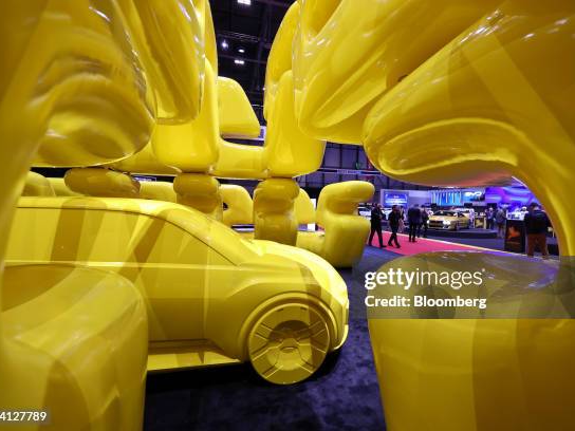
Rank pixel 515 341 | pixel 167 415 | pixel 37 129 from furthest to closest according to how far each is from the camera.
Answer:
1. pixel 167 415
2. pixel 515 341
3. pixel 37 129

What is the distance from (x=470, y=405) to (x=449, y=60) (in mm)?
527

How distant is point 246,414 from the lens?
1139 millimetres

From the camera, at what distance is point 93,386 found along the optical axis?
1.14ft

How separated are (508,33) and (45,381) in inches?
26.5

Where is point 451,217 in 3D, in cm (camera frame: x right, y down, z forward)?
(541, 5, 899)

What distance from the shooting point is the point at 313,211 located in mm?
4803

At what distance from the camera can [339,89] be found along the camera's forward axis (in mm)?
628

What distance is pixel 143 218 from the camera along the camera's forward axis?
130 cm

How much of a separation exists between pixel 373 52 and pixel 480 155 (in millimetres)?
275

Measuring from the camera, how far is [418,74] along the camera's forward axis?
461 millimetres

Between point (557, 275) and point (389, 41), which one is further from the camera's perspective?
point (389, 41)

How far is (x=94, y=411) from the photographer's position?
13.7 inches

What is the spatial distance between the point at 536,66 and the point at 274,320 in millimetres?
1248

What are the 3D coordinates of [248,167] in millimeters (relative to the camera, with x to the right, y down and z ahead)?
(-416, -528, 3054)

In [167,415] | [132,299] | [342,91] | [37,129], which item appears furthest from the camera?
[167,415]

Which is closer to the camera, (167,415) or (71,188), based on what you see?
(167,415)

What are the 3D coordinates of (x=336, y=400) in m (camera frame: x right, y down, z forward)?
(0.22, 0.82, 1.23)

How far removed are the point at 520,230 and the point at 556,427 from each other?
589cm

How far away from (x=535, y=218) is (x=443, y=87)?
4155mm

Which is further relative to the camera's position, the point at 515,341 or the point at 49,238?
the point at 49,238

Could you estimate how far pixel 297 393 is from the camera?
1.28 metres

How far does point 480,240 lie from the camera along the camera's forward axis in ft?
23.7
